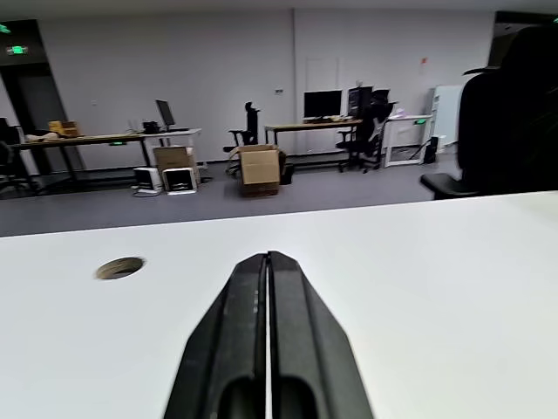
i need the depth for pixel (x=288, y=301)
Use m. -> approximately 0.067 m
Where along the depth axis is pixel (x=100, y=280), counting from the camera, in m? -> approximately 0.302 m
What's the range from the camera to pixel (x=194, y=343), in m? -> approximately 0.062 m
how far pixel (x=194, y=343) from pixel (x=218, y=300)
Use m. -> approximately 0.012 m
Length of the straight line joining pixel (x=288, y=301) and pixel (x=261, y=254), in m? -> approximately 0.025 m
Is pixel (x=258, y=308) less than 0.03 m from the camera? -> no
